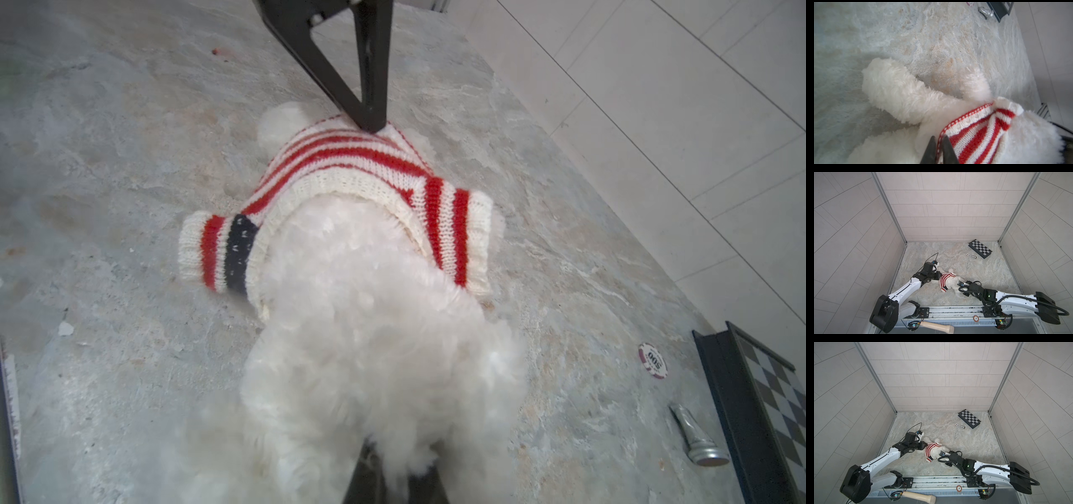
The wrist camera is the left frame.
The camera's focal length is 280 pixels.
So which is further, the spot at (622,443) or the spot at (460,157)? Use a full sentence.
Between the spot at (622,443) and the spot at (460,157), the greater distance from the camera belongs to the spot at (460,157).

Relative to the camera, is the red-and-white striped sweater at (348,166) nearer than the spot at (113,323)? Answer yes or no.
yes

Which is farther out, the spot at (600,419) or the spot at (577,216)? Use a full sentence.
Between the spot at (600,419) and the spot at (577,216), the one lying at greater depth is the spot at (577,216).

Work out which of the spot at (281,240) and the spot at (84,471) is closer to the camera. Use a full sentence.
The nearer to the camera, of the spot at (281,240) and the spot at (84,471), is the spot at (281,240).

I need the actual distance from the spot at (281,240) to the red-and-white striped sweater at (348,166), not the on-screen one. [inches] Use a full sentence.
The segment joining the spot at (281,240) and the red-and-white striped sweater at (348,166) has a length of 1.8 inches.

